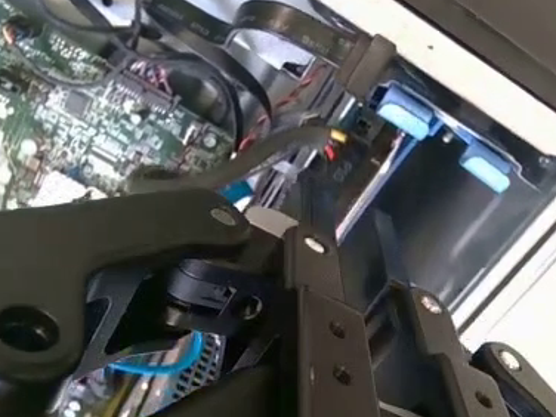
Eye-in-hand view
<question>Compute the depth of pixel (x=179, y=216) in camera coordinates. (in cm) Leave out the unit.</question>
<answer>10.6</answer>
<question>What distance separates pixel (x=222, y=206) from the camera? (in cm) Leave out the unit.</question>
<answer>11.7</answer>
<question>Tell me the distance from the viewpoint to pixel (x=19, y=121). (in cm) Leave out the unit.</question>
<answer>34.0</answer>
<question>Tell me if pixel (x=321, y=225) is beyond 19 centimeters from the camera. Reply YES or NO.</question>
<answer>NO.</answer>
